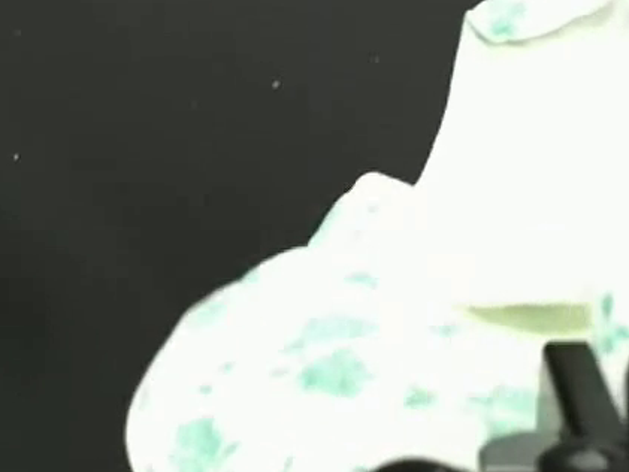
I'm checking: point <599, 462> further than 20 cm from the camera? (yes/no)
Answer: no
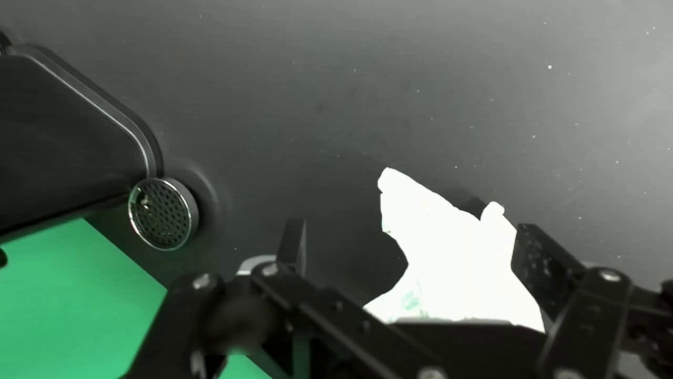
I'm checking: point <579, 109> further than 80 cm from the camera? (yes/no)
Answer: no
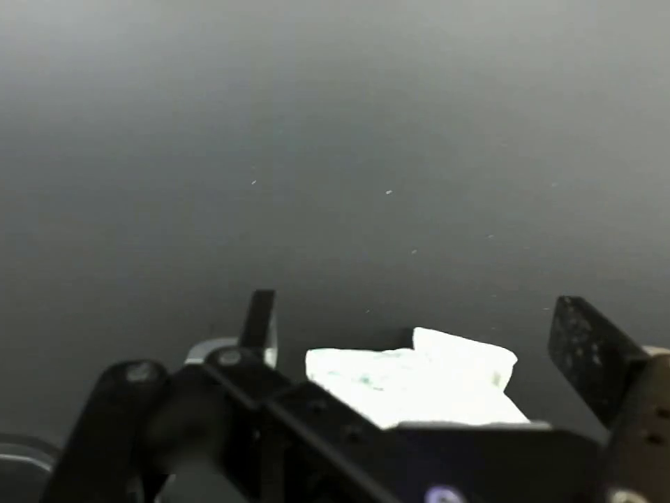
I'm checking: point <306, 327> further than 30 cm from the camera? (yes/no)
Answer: yes
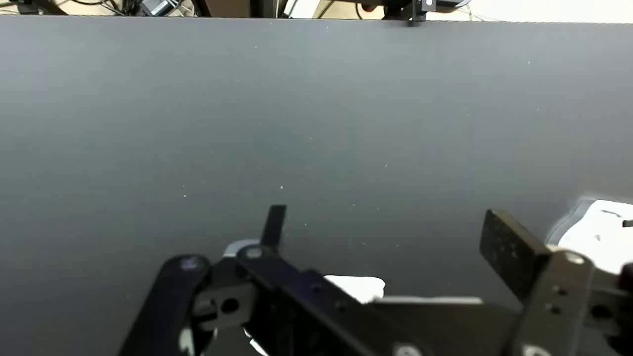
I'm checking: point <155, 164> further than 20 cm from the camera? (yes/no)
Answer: yes
